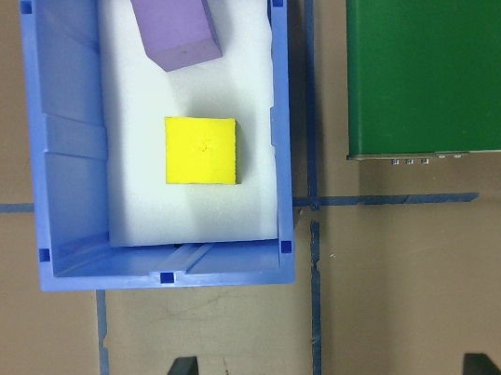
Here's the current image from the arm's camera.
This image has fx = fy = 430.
Would a 4 centimeters slot accommodate the yellow block at pixel (199, 144) widthwise?
no
Work out how far the purple block at pixel (174, 21) is from the yellow block at pixel (199, 144). Report lengths in centimeters. Number only.
10.8
